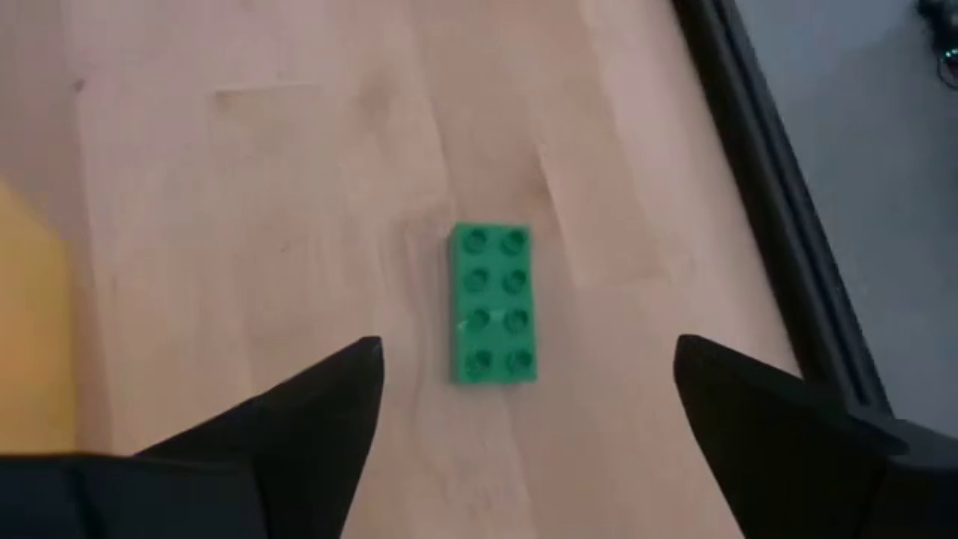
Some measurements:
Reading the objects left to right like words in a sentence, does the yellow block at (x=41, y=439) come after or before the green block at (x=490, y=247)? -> Before
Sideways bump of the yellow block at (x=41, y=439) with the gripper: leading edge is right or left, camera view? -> Left
